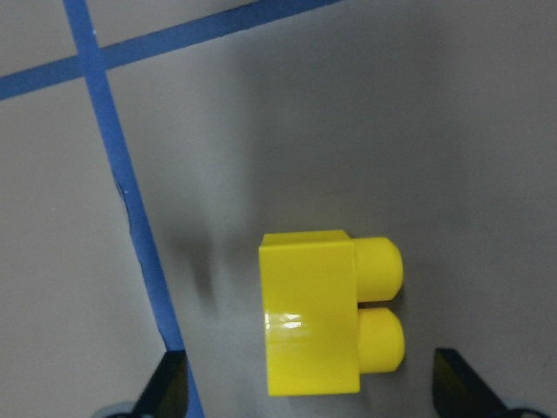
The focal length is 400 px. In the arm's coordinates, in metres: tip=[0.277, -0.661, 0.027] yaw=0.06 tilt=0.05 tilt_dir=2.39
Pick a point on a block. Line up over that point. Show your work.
Block: at (326, 309)
Going straight down, the gripper lands at: (312, 355)
Error right in the picture ≈ 0.006 m
Error up in the picture ≈ 0.019 m
Picture right, in the arm's axes = (cos(yaw), sin(yaw)) = (cos(0.06), sin(0.06)) = (0.998, 0.060)
Picture up, in the arm's axes = (-sin(yaw), cos(yaw)) = (-0.060, 0.998)
Move = error right × picture right + error up × picture up = 0.006 × (0.998, 0.060) + 0.019 × (-0.060, 0.998) = (0.005, 0.019) m
Goal = tip + move = (0.277, -0.661) + (0.005, 0.019) = (0.282, -0.642) m
Length of the move = √(0.005² + 0.019²) = 0.01965 m
Lined up to begin with (within 0.02 m)? 0.01965 < 0.02, so yes
